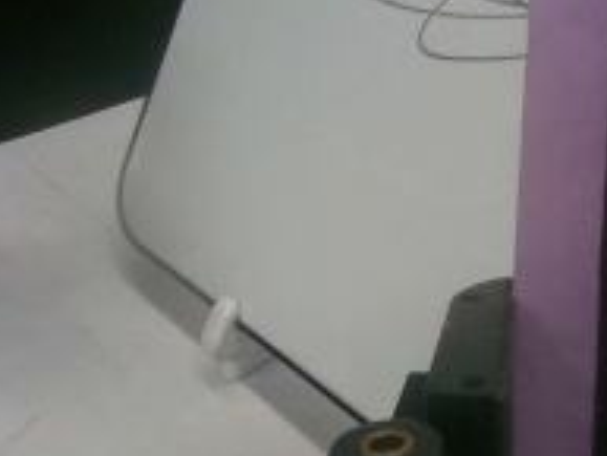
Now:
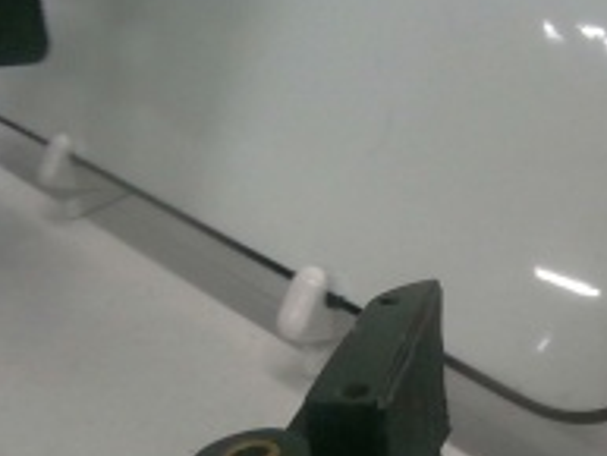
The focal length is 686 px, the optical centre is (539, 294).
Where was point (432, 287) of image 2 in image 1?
on the gripper
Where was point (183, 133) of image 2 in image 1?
[380, 334]
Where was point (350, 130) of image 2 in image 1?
hidden
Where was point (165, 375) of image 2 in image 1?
out of view
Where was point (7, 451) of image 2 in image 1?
out of view
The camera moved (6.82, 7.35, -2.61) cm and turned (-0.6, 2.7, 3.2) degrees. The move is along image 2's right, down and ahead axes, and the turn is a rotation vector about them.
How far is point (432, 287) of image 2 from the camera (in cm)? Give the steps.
Match in image 1: it moves with the camera, so can't triangulate
Estimated depth ≈ 10.2 cm
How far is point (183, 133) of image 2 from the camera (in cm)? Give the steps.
Match in image 1: (380, 334)
Lens distortion: small
Corrected for the turn = (380, 334) rotated by (0.6, -2.7, -3.2) degrees = (348, 337)
Shift in y = 337 − 133 = 204 px
Pixels from centre = 337 − 294 = 43 px
Depth = (focal length × move down − pixels from centre × move ahead) ÷ shift = (686 × 7.35 − 43 × (-2.61)) ÷ 204 = (5042.1 − (-112.23)) ÷ 204 = 5154.33 ÷ 204 = 25.3 cm
